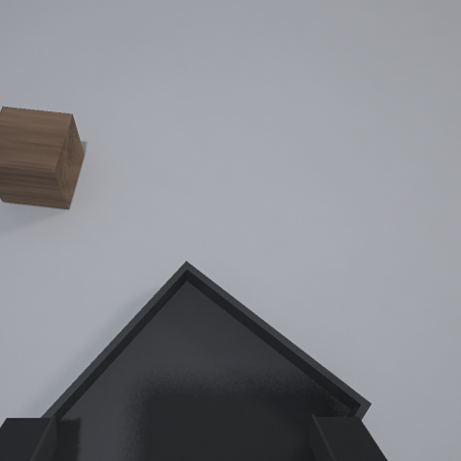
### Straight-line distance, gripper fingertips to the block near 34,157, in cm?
12.3 cm.

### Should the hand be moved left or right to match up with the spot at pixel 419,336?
The spot at pixel 419,336? right.

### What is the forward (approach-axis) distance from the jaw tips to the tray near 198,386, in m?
About 0.038 m.

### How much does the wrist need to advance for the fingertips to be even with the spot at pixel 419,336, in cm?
Approximately 5.3 cm.

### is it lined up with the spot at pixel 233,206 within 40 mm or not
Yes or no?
no

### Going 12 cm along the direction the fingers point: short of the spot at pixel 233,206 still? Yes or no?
no

